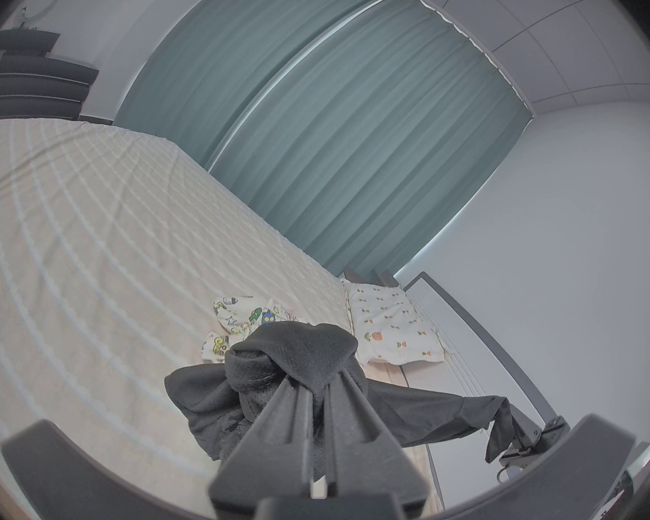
Query: Estimate the camera's range to the spot at (458, 234). Measure in cm.
Result: Approximately 130 centimeters
Query: How far off is the spot at (486, 231) from whoever took this picture? Measure in cm.
Result: Approximately 107 centimeters
Query: please estimate depth for the spot at (352, 234)
Measure in cm.
Result: Approximately 160 centimeters
Query: Is the spot at (341, 115) less than 200 centimeters away from where the picture was taken?
Result: Yes
Query: how far away is the spot at (438, 305) from the camera in this shot
Measure in cm.
Result: Approximately 101 centimeters
Query: Camera-to-spot at (371, 116) range? Measure in cm.
Result: Approximately 128 centimeters
